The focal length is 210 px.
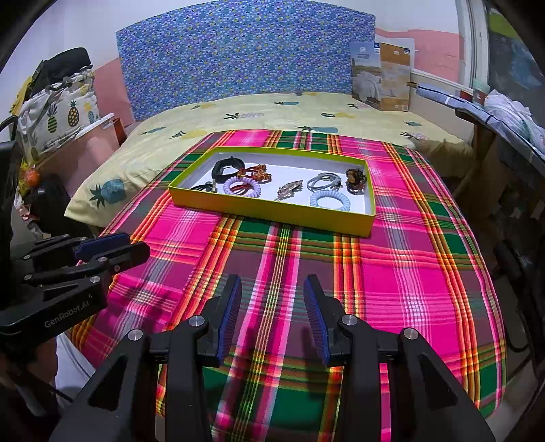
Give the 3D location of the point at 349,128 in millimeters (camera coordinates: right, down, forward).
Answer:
(321, -409, 748)

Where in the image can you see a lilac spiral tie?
(240, 186)

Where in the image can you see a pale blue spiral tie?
(330, 200)

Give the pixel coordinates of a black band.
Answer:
(223, 165)

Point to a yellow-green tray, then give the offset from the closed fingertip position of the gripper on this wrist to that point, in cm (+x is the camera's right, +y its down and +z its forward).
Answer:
(272, 207), offset (0.1, -6.0, 10.8)

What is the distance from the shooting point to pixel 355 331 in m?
0.07

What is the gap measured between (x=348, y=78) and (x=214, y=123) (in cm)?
121.2

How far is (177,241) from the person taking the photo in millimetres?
241

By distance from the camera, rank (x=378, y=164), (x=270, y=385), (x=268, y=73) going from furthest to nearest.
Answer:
(x=268, y=73)
(x=378, y=164)
(x=270, y=385)

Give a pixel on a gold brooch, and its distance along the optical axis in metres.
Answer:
(289,189), 0.297 metres

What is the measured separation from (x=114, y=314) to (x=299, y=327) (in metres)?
0.19

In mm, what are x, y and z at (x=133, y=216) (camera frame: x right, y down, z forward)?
(-219, -20, 283)

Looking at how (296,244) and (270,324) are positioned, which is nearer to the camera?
(270,324)

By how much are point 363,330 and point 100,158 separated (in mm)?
1235

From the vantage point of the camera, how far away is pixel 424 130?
0.84 meters

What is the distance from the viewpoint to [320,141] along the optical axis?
1.460 feet

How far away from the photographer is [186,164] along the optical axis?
1.295 ft

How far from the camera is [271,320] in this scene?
167 millimetres

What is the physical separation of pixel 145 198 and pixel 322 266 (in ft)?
1.00

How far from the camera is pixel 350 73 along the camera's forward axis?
1245 millimetres

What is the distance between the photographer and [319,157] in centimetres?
33.1

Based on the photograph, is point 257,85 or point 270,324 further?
point 257,85
